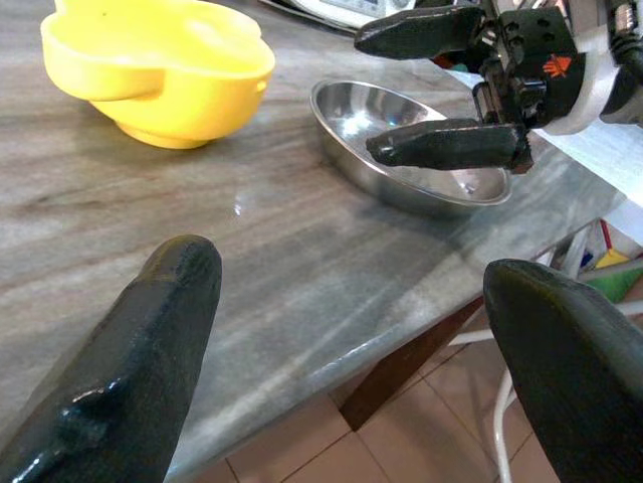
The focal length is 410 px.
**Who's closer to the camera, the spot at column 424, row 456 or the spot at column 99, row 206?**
the spot at column 99, row 206

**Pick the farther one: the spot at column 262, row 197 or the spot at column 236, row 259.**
the spot at column 262, row 197

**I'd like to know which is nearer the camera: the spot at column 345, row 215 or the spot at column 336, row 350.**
the spot at column 336, row 350

